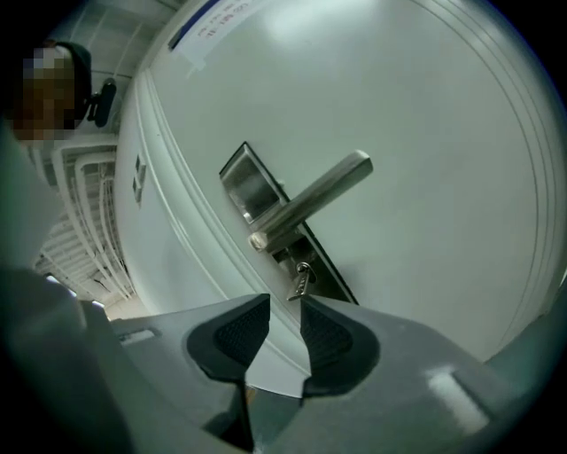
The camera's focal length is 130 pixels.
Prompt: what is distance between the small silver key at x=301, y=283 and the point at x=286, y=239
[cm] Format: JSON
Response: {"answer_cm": 5.9}

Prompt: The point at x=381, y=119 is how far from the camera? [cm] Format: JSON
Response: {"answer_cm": 10.5}

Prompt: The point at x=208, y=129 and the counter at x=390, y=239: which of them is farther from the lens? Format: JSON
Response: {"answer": null}

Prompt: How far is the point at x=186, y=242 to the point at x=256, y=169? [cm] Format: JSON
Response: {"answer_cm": 21.8}

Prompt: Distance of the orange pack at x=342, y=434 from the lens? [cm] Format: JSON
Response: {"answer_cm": null}

